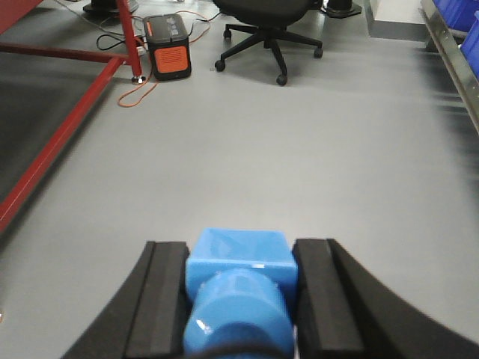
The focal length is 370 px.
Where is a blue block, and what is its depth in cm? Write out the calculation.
Location: (262, 252)
Edge pixels: (186, 262), (297, 271)
Span in the image = sqrt((297 - 186)^2 + (271 - 262)^2) = 111 px
Actual span: about 3.1 cm
Distance from the camera = focal length * actual span / span in the image = 370 * 3.1 / 111 = 10.3 cm
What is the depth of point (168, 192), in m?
1.530
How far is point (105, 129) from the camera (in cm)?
179.9
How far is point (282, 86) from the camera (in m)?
2.061
